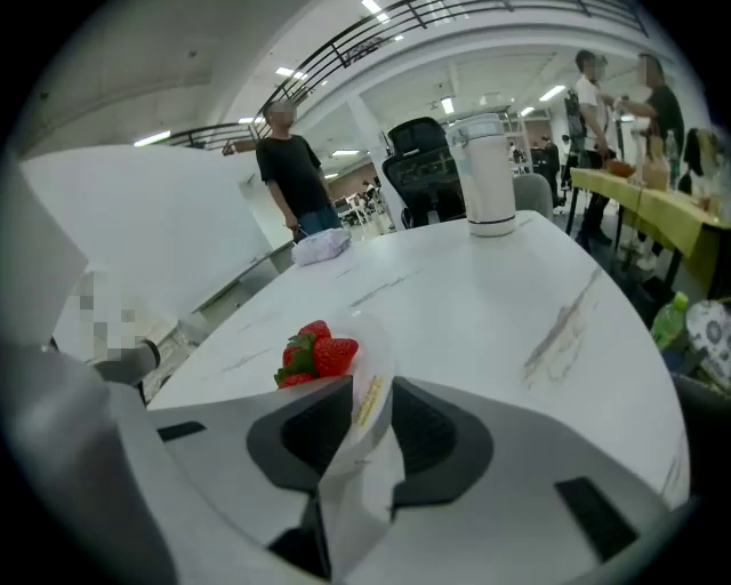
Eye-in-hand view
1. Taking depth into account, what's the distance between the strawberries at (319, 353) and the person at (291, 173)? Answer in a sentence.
It comes to 1.361 meters.
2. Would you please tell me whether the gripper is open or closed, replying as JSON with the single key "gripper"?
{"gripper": "open"}
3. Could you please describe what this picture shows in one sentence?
A gripper reaches over a white marble-patterned table holding strawberries, a pale purple packet and a white tumbler, with people standing in a large indoor workspace behind it.
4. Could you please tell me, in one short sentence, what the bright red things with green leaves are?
They are strawberries.
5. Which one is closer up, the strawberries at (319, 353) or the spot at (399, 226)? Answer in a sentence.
It looks like the strawberries at (319, 353) is nearer.
